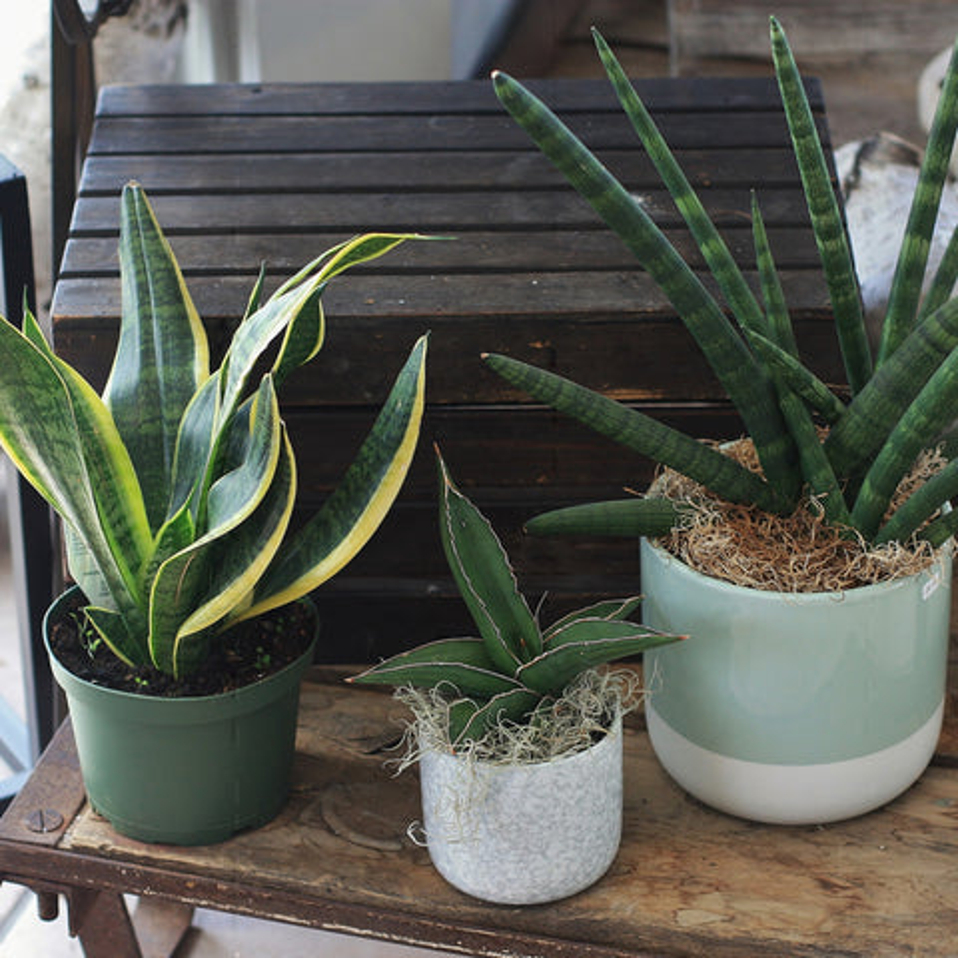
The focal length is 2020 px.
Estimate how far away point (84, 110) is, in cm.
147.4
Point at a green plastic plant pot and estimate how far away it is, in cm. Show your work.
Location: (184, 753)
Opposite edges: (76, 743), (290, 765)
Size in the image = √((290 − 76)² + (765 − 743)²) = 215 px
True size ≈ 11.6 cm
Depth = focal length × true size / size in the image = 2020 × 11.6 / 215 = 109.0 cm
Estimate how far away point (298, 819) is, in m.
1.143
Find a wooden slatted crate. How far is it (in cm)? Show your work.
Location: (448, 288)
Opposite edges: (76, 216), (837, 372)
Size in the image = √((837 − 76)² + (372 − 216)²) = 777 px
True size ≈ 50.4 cm
Depth = focal length × true size / size in the image = 2020 × 50.4 / 777 = 131.0 cm
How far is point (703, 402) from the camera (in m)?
1.255
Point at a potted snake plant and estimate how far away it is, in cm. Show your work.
Location: (515, 725)
Opposite edges: (440, 458), (535, 901)
Size in the image = √((535 − 440)² + (901 − 458)²) = 453 px
True size ≈ 23.6 cm
Depth = focal length × true size / size in the image = 2020 × 23.6 / 453 = 105.2 cm
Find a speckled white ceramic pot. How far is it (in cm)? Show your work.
Location: (523, 823)
Opposite edges: (426, 835), (621, 809)
Size in the image = √((621 − 426)² + (835 − 809)²) = 197 px
True size ≈ 10.3 cm
Depth = focal length × true size / size in the image = 2020 × 10.3 / 197 = 105.6 cm
